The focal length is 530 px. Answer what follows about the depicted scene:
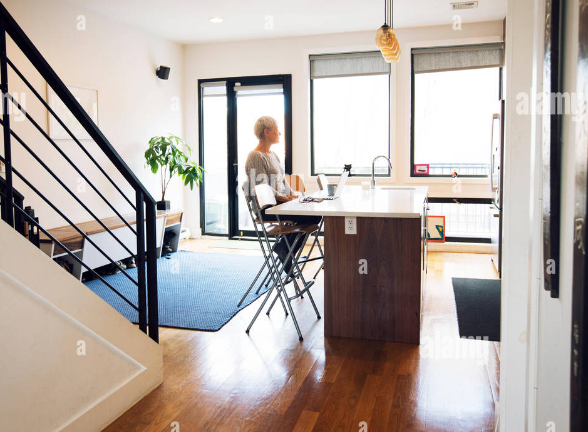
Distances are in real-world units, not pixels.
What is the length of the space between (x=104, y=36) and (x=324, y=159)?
304 centimetres

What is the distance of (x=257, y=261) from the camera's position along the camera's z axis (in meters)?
5.92

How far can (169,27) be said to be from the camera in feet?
20.5

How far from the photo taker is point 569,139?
1026mm

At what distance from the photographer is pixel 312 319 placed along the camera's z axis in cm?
393

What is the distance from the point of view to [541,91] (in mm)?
1287

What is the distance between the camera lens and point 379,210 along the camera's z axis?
326 centimetres

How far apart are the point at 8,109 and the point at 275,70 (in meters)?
5.34

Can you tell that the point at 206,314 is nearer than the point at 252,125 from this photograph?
Yes

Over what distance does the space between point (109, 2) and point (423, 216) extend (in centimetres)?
371

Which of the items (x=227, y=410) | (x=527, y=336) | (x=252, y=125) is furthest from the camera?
(x=252, y=125)

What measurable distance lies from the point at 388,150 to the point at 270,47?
2048mm

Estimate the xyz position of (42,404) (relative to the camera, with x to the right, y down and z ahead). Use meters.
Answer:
(-0.95, 0.71, 1.96)

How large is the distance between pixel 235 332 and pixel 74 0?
3.68m

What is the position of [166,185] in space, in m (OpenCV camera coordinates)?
(-1.62, -0.39, 6.65)

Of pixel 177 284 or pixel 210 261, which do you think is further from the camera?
pixel 210 261

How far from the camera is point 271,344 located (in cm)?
339

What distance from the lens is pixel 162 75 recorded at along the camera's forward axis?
6.68 metres

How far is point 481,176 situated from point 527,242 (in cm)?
506

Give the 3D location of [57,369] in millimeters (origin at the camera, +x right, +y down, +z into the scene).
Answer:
(-925, 604, 2034)

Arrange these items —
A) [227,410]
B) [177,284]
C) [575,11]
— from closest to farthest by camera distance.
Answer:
1. [575,11]
2. [227,410]
3. [177,284]

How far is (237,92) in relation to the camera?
7134 millimetres

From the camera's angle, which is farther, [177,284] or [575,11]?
[177,284]
